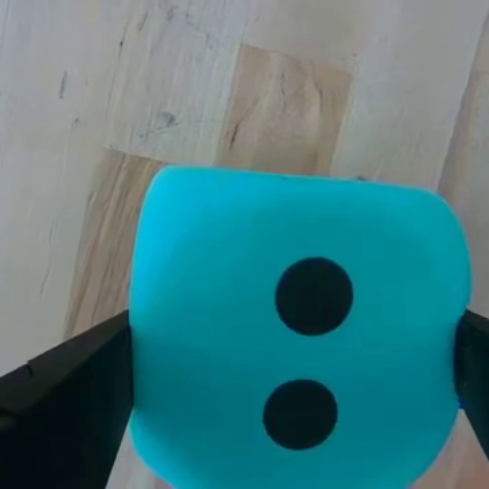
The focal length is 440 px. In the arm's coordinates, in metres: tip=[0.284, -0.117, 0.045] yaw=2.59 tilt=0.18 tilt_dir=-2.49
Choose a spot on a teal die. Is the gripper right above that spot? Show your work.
Teal die: at (299, 296)
Spot straight below the gripper: (297, 325)
Gap right in the image ≈ -0.002 m
Gap up in the image ≈ 0.011 m
Image right, in the arm's axes = (cos(yaw), sin(yaw)) = (cos(2.59), sin(2.59)) = (-0.852, 0.524)
Image up, in the arm's axes = (-sin(yaw), cos(yaw)) = (-0.524, -0.852)
Move = gap right × image right + gap up × image up = -0.002 × (-0.852, 0.524) + 0.011 × (-0.524, -0.852) = (-0.004, -0.010) m
Goal = tip + move = (0.284, -0.117) + (-0.004, -0.010) = (0.280, -0.127) m
Length of the move = √((-0.004)² + (-0.010)²) = 0.011 m
Lined up (within 0.02 m)? 0.011 < 0.02, so yes
